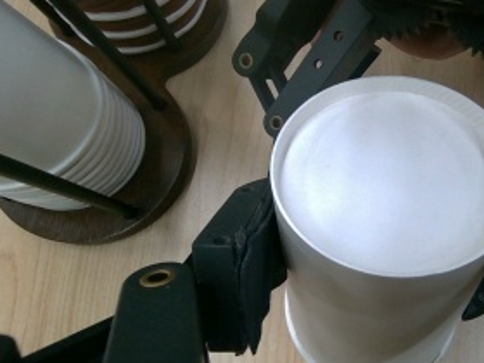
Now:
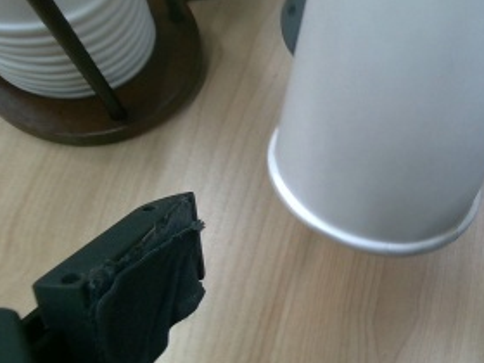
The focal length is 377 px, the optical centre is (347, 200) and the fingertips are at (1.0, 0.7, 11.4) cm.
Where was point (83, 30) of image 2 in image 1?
[81, 165]
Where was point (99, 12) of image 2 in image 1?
[91, 145]
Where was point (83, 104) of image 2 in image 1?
[99, 211]
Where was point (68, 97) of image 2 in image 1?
[85, 207]
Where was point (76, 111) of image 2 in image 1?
[95, 217]
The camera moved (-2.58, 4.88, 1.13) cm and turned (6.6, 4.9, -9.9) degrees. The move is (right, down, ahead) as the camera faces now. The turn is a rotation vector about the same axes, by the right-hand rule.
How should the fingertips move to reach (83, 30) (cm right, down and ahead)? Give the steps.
Match in image 1: (81, 165)
Lens distortion: small
With the camera's turn undone = (81, 165) rotated by (-6.6, -4.9, 9.9) degrees = (40, 157)
Parallax in y = 157 - 30 = 127 px
Pixels from centre = 157 - 200 = -43 px
Depth = (focal length × move down - pixels from centre × move ahead) / parallax = (377 × 4.88 - (-43) × 1.13) / 127 = (1839.76 - (-48.59)) / 127 = 1888.35 / 127 = 14.9 cm
Right of the camera ≈ -10.6 cm
Down from the camera ≈ -6.8 cm
Offset = (right, down, depth) - fingertips = (-10.6, -6.8, 14.9) - (1.0, 0.7, 11.4) = (-11.6, -7.5, 3.5) cm
Would closing now pinch that exact spot? no
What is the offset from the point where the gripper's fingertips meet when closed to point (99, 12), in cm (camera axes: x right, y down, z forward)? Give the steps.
Match in image 1: (91, 145)
Lens distortion: small
With the camera's turn undone = (91, 145) rotated by (-6.6, -4.9, 9.9) degrees = (57, 139)
Parallax in y = 139 - 12 = 127 px
Pixels from centre = 139 - 200 = -61 px
Depth = (focal length × move down - pixels from centre × move ahead) / parallax = (377 × 4.88 - (-61) × 1.13) / 127 = (1839.76 - (-68.93)) / 127 = 1908.69 / 127 = 15.0 cm
Right of the camera ≈ -10.0 cm
Down from the camera ≈ -7.6 cm
Offset = (right, down, depth) - fingertips = (-10.0, -7.6, 15.0) - (1.0, 0.7, 11.4) = (-11.0, -8.3, 3.6) cm
Would closing now pinch that exact spot? no
